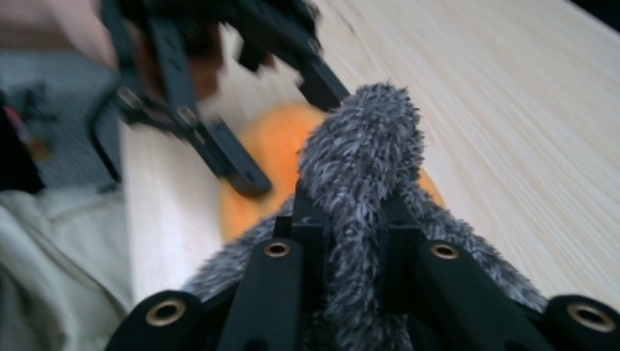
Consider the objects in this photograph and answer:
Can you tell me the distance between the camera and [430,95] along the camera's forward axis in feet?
1.057

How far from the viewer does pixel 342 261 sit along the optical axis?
0.253ft

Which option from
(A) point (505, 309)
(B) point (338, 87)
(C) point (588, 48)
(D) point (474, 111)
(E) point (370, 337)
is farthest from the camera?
(C) point (588, 48)

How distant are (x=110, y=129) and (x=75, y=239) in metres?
1.004

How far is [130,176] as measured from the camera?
249 mm

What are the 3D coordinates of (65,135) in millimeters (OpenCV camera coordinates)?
(-882, -144, 1137)

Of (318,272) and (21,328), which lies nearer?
(318,272)

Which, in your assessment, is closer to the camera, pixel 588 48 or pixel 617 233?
pixel 617 233

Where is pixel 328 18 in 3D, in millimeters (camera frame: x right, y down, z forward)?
(23, -194, 392)

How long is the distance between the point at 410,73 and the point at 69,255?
38.8 centimetres

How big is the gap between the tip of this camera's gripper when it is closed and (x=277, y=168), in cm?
4.3

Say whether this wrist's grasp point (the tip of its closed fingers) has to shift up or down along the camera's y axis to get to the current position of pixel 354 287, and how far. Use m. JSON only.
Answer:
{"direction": "down", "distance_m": 0.020}

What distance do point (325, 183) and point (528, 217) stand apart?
0.774 ft

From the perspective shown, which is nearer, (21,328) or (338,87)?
(338,87)

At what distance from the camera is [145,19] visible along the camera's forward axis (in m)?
0.145

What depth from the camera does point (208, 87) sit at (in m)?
0.205

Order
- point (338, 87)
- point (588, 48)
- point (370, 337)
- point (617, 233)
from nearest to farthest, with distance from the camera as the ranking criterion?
1. point (370, 337)
2. point (338, 87)
3. point (617, 233)
4. point (588, 48)

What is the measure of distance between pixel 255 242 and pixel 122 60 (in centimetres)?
9.7

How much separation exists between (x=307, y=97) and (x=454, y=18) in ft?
1.108

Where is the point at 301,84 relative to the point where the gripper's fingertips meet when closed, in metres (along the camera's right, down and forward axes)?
(-0.013, -0.058, 0.066)

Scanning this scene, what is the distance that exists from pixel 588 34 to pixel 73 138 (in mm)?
1406

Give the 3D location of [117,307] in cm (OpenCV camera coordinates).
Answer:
(-17.8, 12.3, 29.2)

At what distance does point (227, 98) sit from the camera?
30.3cm

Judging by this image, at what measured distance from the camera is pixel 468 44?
37.8 cm

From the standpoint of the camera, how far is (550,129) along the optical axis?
0.305m

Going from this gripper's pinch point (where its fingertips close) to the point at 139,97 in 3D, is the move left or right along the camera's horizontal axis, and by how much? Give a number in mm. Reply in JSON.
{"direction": "left", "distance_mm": 79}

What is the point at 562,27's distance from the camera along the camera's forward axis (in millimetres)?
413
